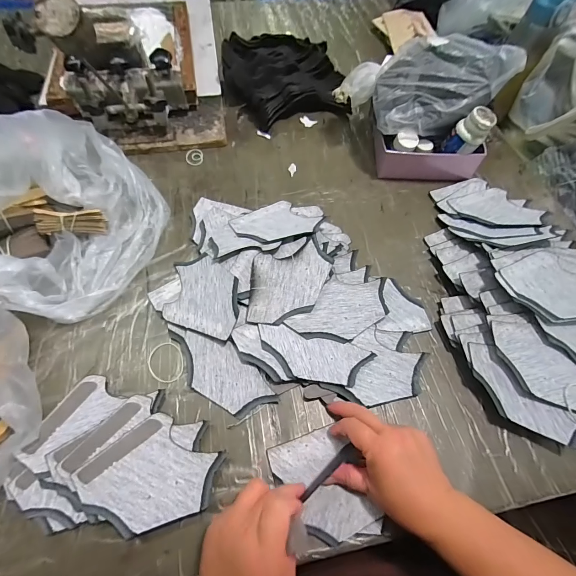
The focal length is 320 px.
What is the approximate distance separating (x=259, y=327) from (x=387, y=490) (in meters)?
0.225

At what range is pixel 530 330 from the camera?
0.410 metres

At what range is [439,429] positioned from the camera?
378 millimetres

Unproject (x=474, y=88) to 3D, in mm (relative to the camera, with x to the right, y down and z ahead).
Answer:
(276, -295, 474)

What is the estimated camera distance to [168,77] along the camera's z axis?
0.570 meters

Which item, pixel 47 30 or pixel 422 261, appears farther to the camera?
pixel 422 261

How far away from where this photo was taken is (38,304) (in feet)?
1.341

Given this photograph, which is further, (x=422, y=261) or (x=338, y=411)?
(x=422, y=261)

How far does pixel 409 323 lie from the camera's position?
17.38 inches

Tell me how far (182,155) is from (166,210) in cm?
16.4

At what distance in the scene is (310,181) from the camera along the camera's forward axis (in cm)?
57.4

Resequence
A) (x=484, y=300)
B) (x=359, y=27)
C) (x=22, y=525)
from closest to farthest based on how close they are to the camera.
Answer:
(x=22, y=525)
(x=484, y=300)
(x=359, y=27)

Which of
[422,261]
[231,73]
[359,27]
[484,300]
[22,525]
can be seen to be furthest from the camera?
[359,27]

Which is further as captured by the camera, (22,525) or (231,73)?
(231,73)

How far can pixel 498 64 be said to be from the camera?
47.3cm

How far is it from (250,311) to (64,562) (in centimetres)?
30.7

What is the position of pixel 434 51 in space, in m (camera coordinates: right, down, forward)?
(0.221, -0.357, 0.484)

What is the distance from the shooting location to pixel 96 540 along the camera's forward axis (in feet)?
1.029

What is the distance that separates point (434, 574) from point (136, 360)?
392 mm

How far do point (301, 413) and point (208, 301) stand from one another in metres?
0.189

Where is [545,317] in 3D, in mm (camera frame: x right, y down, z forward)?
(326, 37, 405)

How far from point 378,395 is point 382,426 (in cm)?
5.8

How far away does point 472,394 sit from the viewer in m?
0.397
